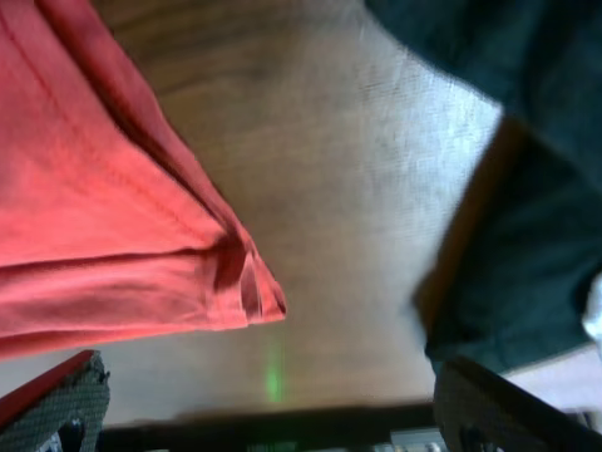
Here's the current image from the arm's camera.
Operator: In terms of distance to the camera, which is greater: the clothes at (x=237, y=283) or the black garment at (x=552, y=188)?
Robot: the clothes
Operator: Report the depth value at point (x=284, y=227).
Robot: around 0.155 m
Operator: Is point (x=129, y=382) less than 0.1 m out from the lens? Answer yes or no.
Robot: no
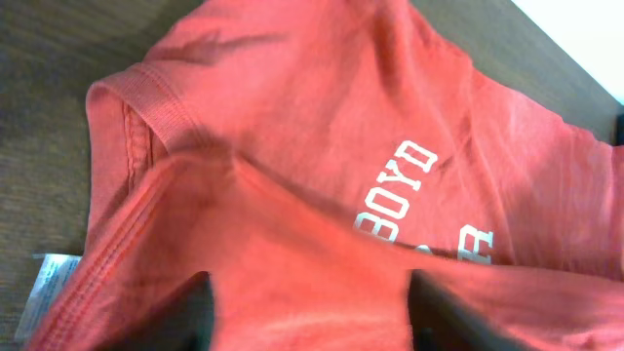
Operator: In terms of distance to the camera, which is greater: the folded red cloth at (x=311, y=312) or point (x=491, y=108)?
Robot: point (x=491, y=108)
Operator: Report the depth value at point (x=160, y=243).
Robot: around 0.154 m
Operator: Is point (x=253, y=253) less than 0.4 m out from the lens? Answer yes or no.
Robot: yes
